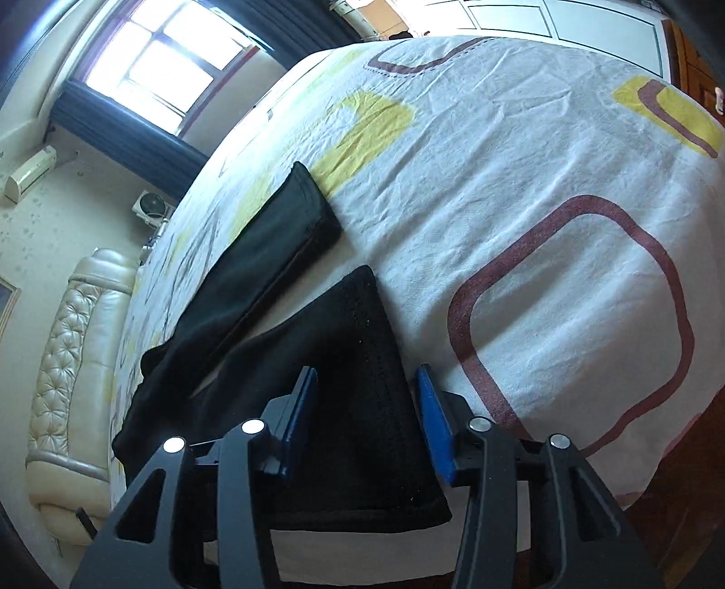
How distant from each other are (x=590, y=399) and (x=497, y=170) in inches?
4.24

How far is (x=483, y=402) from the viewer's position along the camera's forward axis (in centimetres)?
8.5

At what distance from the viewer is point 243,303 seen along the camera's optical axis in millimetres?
201

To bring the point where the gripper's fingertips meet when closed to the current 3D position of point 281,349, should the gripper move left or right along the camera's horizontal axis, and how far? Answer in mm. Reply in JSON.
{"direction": "left", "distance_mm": 51}

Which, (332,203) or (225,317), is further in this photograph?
(225,317)

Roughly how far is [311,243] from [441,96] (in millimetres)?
152

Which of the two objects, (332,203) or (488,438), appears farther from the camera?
(332,203)

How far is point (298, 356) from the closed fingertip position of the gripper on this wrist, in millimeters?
40

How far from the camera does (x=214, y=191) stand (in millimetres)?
552

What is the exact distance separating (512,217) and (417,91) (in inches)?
6.78

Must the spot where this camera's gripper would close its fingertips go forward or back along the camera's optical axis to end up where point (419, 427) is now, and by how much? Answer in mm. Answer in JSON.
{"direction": "back", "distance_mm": 35}

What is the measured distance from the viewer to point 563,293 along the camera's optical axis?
8.0 cm

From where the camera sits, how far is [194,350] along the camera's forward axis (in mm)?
220

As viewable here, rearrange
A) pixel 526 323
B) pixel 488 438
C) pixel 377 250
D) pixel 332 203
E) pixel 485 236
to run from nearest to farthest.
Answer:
pixel 488 438
pixel 526 323
pixel 485 236
pixel 377 250
pixel 332 203

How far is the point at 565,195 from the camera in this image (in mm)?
87

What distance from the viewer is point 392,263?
13.2 cm

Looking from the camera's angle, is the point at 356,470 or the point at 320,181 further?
the point at 320,181

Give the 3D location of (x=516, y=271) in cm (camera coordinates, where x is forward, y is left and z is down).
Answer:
(9.3, -5.6, -1.2)

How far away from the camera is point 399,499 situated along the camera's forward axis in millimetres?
85

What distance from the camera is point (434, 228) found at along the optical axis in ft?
0.406

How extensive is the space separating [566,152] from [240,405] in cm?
23.8

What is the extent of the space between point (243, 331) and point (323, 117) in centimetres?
27.4

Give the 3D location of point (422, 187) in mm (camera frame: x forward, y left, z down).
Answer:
(138, -30, -62)

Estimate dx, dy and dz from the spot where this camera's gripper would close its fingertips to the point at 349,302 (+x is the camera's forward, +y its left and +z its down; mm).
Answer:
(3, 10, -37)

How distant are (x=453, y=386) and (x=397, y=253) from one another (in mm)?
68

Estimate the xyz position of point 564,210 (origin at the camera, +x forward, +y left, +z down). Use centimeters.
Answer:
(8.7, -7.9, -3.7)

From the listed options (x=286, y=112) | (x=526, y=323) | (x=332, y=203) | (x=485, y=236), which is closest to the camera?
(x=526, y=323)
